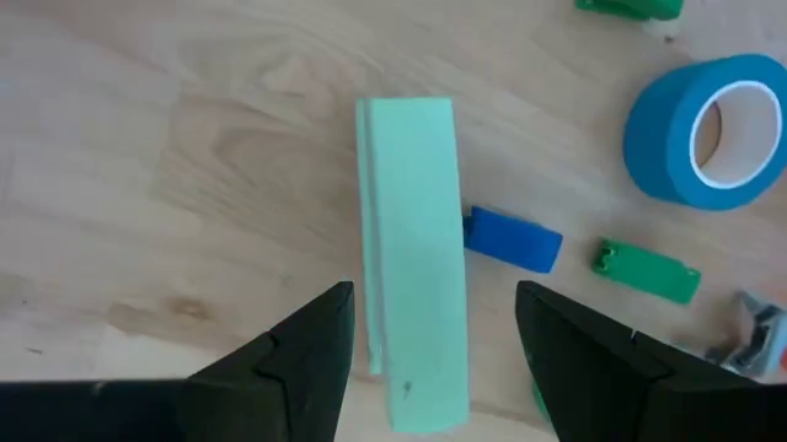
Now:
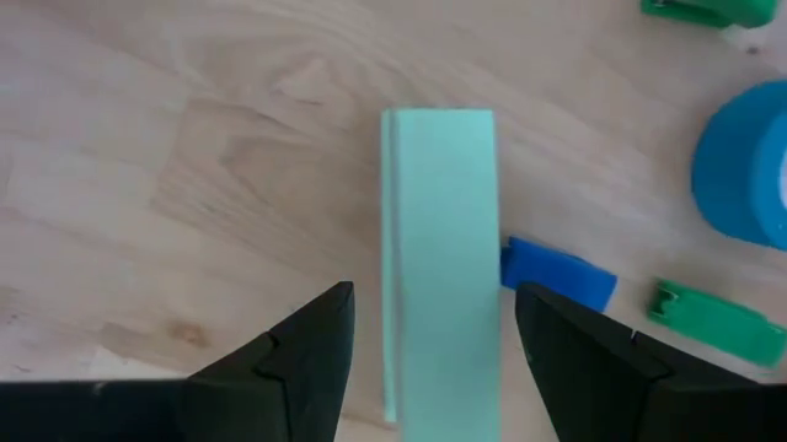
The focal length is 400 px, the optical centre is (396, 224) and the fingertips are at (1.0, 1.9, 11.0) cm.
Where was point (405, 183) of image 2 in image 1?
[381, 163]
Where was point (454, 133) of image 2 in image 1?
[419, 120]
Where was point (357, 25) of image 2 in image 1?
[331, 24]
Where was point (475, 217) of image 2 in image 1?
[441, 197]
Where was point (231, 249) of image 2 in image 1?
[227, 231]
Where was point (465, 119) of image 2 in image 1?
[428, 107]
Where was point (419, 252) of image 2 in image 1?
[396, 229]
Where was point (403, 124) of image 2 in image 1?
[376, 114]
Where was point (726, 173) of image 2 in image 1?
[649, 145]
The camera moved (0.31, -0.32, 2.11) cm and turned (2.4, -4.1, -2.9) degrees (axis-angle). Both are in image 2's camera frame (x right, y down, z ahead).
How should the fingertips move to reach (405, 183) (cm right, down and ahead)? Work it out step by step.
Same point in image 1: (381, 163)
Lens distortion: small
Corrected for the turn = (381, 163) rotated by (-2.4, 4.1, 2.9) degrees = (412, 180)
Parallax in x = 412 − 405 = 7 px, too small to triangulate
Depth ≈ 11.2 cm
Right of the camera = (x − centre x) × depth ÷ focal length = (405 − 396) × 11.2 ÷ 400 = 0.3 cm
Down from the camera = (y − centre y) × depth ÷ focal length = (183 − 224) × 11.2 ÷ 400 = -1.1 cm
From the fingertips = (right, down, depth) − fingertips = (0.3, -1.1, 11.2) − (1.0, 1.9, 11.0) = (-0.7, -3.0, 0.2) cm
Would closing now pinch that exact spot? no
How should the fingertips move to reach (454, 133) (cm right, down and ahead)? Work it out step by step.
Same point in image 1: (419, 120)
Lens distortion: small
Corrected for the turn = (419, 120) rotated by (-2.4, 4.1, 2.9) degrees = (452, 139)
Parallax in y = 139 − 133 = 6 px, too small to triangulate
Depth ≈ 11.2 cm
Right of the camera = (x − centre x) × depth ÷ focal length = (454 − 396) × 11.2 ÷ 400 = 1.6 cm
Down from the camera = (y − centre y) × depth ÷ focal length = (133 − 224) × 11.2 ÷ 400 = -2.5 cm
From the fingertips = (right, down, depth) − fingertips = (1.6, -2.5, 11.2) − (1.0, 1.9, 11.0) = (0.6, -4.4, 0.2) cm
Would closing now pinch that exact spot? no
